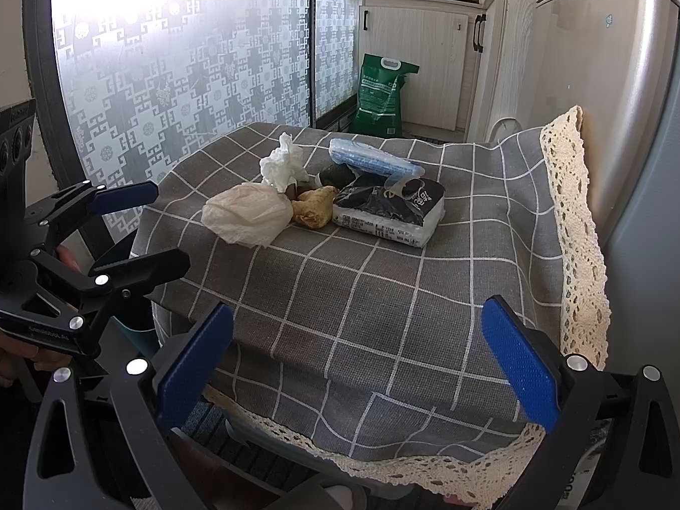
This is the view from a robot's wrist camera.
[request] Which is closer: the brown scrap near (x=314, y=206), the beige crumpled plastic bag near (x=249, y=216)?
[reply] The beige crumpled plastic bag
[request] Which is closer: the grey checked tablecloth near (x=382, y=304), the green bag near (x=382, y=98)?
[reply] The grey checked tablecloth
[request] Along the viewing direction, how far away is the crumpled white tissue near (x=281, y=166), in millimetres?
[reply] 232 millimetres
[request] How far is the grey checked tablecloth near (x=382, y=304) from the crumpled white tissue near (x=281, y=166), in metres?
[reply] 0.135 metres
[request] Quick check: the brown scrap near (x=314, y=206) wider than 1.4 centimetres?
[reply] Yep
